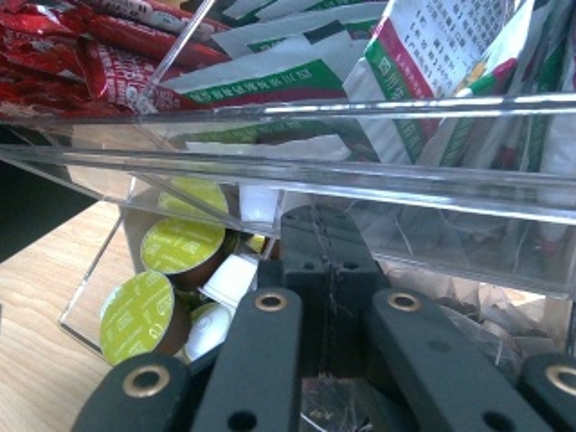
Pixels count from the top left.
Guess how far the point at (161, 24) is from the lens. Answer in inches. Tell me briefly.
Roughly 5.6 in from the viewpoint.
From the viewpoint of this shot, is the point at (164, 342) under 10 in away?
Yes
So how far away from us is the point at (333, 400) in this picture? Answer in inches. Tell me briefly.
Looks like 6.4 in.
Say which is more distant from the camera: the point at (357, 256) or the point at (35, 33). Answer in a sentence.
The point at (35, 33) is the more distant one.
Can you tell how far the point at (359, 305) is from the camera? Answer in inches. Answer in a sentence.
The depth is 3.2 in.
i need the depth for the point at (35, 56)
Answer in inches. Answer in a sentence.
It's 6.0 in away.
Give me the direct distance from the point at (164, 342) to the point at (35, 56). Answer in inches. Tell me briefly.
Approximately 5.6 in.
